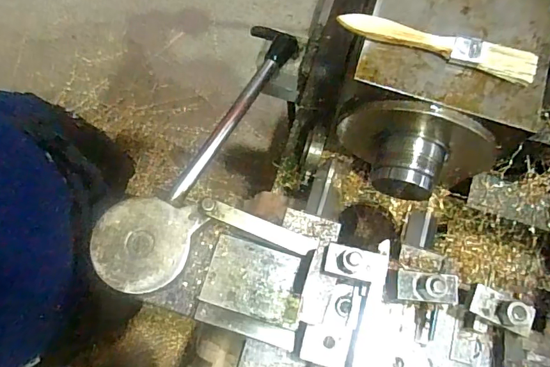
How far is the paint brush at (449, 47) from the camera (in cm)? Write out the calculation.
Edge pixels: (336, 19), (535, 71)
True size parallel to the image plane ≈ 16.9 cm
Size in the image = sqrt((535 - 336)^2 + (71 - 19)^2) = 206 px
Focal length ≈ 460 px
Distance from the camera = focal length * true size / size in the image = 460 * 16.9 / 206 = 37.7 cm
